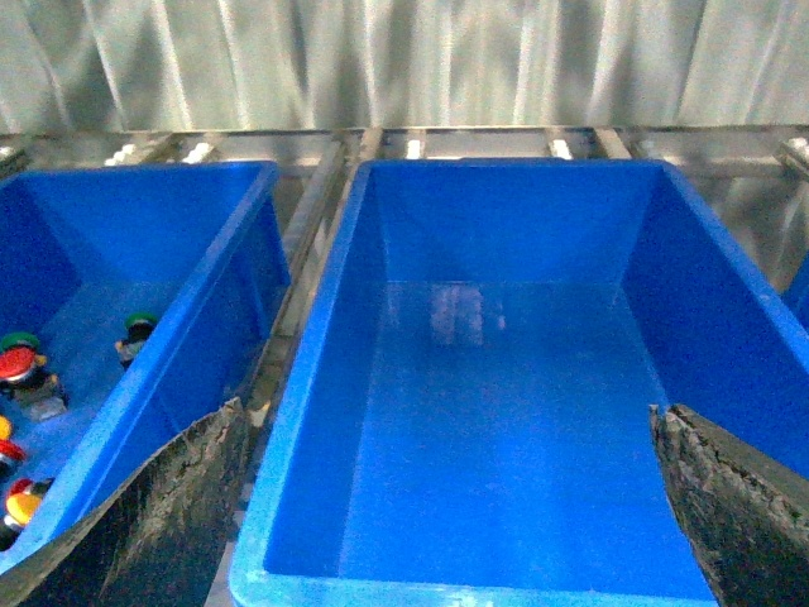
Sideways distance, fingertips to the crate at (x=218, y=247)?
Left by 193 mm.
What's the approach-axis offset to the crate at (x=218, y=247) from the fingertips?
Approx. 381 mm.
